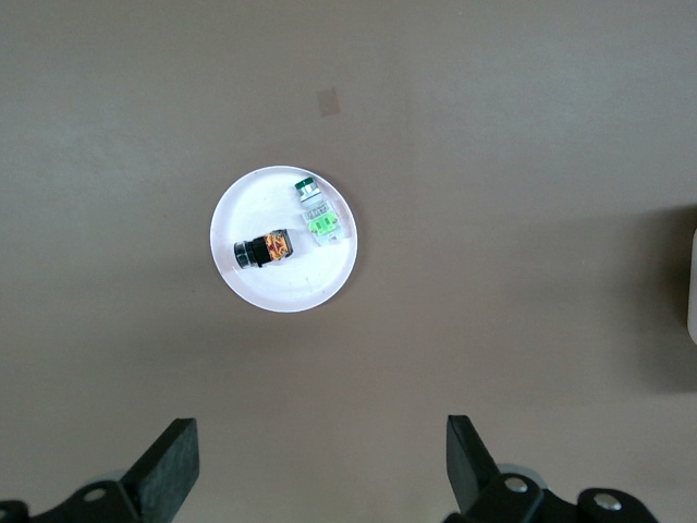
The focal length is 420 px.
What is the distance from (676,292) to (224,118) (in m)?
0.616

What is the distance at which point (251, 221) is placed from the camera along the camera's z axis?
0.538m

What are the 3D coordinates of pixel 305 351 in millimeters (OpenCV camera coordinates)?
(-63, 116, 575)

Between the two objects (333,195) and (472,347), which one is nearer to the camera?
(333,195)

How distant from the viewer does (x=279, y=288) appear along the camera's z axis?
55.4 centimetres

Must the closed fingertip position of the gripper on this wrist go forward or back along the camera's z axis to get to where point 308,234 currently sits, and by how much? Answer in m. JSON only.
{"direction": "forward", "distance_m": 0.375}

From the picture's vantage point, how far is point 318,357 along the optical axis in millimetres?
576

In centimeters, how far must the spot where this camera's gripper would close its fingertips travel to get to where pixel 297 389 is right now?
44.1

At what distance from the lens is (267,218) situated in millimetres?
537

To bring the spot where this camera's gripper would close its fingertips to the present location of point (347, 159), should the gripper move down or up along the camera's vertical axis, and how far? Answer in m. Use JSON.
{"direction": "up", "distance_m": 0.194}

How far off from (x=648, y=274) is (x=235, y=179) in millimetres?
542

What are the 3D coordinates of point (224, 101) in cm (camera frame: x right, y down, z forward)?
(-15.4, -20.0, 51.0)

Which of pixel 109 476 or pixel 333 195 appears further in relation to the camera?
pixel 109 476

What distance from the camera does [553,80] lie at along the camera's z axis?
494 mm

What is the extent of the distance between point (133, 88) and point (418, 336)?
1.557ft

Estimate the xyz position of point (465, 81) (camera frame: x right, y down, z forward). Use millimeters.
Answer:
(134, -219, 497)

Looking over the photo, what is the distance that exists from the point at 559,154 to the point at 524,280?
0.530ft

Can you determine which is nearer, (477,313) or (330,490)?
(477,313)

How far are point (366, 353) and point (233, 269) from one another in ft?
0.684

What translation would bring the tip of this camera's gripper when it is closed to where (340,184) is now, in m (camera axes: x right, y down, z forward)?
(-0.004, -0.164, 0.363)

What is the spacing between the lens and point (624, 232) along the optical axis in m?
0.528

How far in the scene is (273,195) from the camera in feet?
1.740

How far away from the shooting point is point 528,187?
52.0cm

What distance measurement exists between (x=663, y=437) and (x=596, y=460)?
0.096 m

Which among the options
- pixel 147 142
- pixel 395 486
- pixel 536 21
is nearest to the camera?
pixel 536 21

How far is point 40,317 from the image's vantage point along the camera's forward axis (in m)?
0.575

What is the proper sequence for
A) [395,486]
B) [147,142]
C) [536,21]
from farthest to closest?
[395,486], [147,142], [536,21]
